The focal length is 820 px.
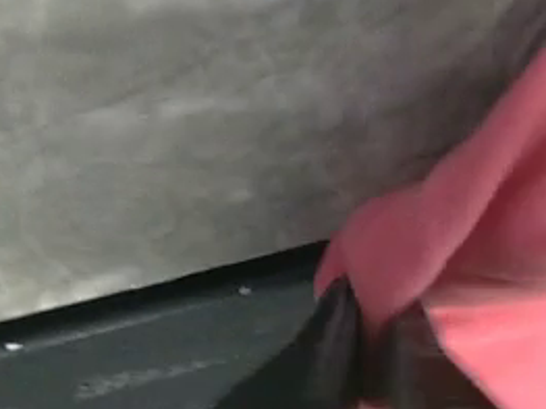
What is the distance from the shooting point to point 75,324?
0.494 feet

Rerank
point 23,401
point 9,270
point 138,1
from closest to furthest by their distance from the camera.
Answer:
point 138,1, point 9,270, point 23,401

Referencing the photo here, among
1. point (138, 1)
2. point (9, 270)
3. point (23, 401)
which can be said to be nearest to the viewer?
point (138, 1)

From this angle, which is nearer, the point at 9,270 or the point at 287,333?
the point at 9,270

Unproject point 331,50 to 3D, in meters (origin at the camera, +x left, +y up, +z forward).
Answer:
(-0.009, 0.023, 0.123)

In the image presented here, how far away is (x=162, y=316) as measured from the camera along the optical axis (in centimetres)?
15.3

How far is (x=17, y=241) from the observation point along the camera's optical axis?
0.443 ft

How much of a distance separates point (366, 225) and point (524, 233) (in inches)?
1.11

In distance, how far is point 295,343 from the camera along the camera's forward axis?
112 millimetres

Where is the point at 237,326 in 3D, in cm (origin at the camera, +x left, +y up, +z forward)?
(0.6, -2.4, 16.0)

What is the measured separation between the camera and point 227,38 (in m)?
0.117

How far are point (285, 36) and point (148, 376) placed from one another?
0.077 m

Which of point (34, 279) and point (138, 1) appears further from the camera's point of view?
point (34, 279)

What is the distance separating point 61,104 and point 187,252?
0.121ft

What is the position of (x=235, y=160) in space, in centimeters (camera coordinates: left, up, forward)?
(0.6, 0.7, 13.3)

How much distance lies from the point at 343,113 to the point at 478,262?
3.8cm

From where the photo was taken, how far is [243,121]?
0.128 m

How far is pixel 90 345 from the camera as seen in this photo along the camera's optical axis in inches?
6.06

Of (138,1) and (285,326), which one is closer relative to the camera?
(138,1)

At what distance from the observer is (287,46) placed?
0.121m

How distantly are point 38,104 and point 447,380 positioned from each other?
6.7 centimetres

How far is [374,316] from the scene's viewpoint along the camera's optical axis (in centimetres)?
12.4

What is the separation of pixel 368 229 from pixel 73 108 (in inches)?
2.12
